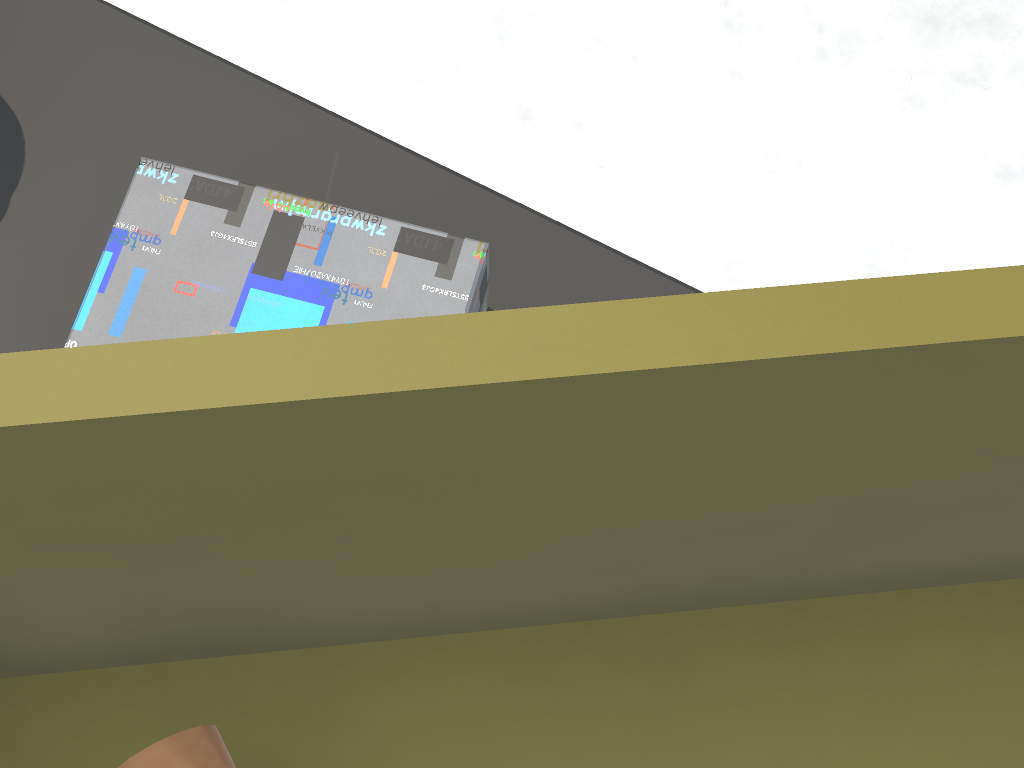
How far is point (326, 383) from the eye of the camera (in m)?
0.178

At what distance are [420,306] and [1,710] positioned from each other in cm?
13.3

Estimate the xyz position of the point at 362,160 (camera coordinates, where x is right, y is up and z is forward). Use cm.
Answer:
(-4.0, 6.0, 38.1)

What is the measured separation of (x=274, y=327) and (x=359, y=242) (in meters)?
0.028

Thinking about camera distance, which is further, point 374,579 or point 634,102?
point 634,102

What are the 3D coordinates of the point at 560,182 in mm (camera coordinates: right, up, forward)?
(44, 185, 1312)

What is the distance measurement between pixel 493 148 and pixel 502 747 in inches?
40.98

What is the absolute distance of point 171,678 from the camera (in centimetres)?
33.0

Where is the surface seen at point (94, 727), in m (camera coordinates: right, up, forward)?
(-0.095, -0.078, 0.326)

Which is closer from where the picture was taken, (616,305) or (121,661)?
(616,305)

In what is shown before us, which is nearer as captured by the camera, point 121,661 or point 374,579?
point 374,579

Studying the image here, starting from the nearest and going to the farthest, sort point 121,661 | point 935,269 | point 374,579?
1. point 374,579
2. point 121,661
3. point 935,269

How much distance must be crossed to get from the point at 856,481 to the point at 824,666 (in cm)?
10.6

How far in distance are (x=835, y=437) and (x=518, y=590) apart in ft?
0.327

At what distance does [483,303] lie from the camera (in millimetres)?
354

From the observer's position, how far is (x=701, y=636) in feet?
1.102

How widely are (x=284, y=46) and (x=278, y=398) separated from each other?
1.236m

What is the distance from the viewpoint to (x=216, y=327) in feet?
1.061

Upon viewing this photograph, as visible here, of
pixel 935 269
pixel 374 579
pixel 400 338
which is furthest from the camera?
pixel 935 269

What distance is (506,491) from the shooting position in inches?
8.89

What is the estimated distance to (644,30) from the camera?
4.495 ft

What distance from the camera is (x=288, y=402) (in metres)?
0.178

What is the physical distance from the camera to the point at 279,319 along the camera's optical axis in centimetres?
32.4
